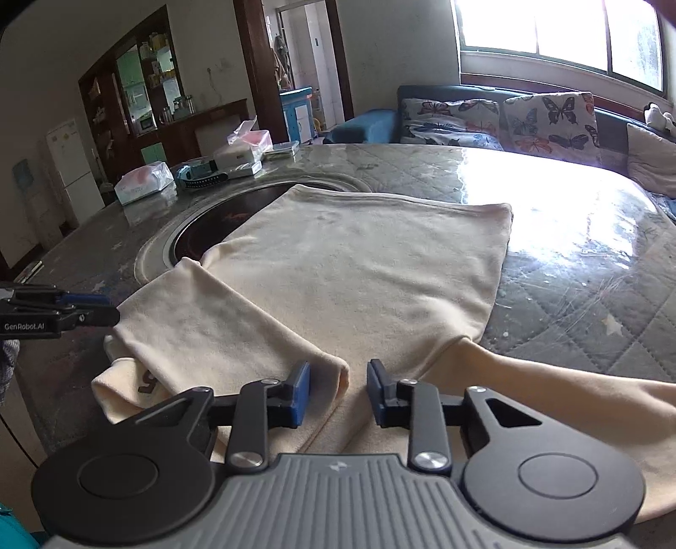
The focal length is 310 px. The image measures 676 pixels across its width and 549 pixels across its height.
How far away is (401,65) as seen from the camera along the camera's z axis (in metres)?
1.698

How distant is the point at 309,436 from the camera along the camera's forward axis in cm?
13.6

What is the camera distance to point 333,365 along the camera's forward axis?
0.151 metres

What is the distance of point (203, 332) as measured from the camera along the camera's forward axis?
0.714 feet

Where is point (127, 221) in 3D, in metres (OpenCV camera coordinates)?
(-0.420, -0.142, 0.509)

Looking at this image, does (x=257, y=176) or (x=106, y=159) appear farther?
(x=106, y=159)

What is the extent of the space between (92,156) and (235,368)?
510.2cm

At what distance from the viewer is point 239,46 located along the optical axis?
1.936 m

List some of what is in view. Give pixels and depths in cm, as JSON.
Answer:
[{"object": "bench", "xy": [591, 270], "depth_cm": 21.9}, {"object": "cream T-shirt", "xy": [359, 270], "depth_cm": 25.7}]

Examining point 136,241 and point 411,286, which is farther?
point 136,241

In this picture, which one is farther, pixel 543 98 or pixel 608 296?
pixel 543 98

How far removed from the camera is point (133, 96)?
318.0cm

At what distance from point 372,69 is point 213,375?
229.3 centimetres

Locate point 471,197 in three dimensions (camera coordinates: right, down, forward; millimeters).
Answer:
(163, -117, 351)

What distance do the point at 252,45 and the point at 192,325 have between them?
273.3 centimetres

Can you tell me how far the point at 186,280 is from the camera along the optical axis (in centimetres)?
26.5

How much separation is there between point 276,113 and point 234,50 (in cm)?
73.9

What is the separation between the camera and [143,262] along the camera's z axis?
355 millimetres
